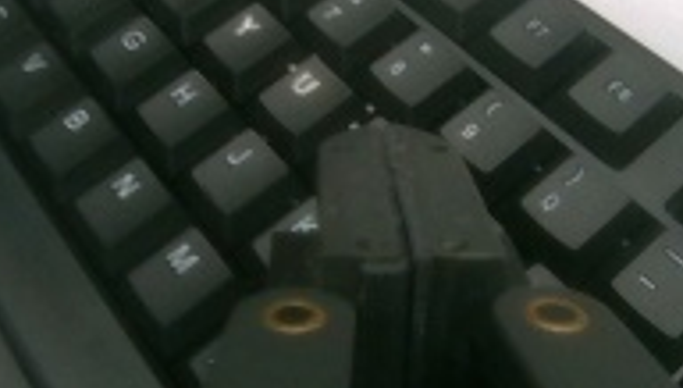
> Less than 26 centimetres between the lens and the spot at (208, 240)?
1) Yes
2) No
1) Yes
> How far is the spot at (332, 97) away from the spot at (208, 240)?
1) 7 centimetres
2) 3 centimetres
2) 3 centimetres
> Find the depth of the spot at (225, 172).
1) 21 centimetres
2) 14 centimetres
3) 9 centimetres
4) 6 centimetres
2) 14 centimetres
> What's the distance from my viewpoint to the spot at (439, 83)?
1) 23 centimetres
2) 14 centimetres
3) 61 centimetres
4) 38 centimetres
2) 14 centimetres
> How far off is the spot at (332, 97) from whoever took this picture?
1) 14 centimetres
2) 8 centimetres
1) 14 centimetres
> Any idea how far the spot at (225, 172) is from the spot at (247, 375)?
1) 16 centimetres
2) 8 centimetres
2) 8 centimetres
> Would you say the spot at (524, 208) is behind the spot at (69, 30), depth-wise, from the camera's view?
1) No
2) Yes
1) No
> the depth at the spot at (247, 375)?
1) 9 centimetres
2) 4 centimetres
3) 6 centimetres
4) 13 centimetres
3) 6 centimetres
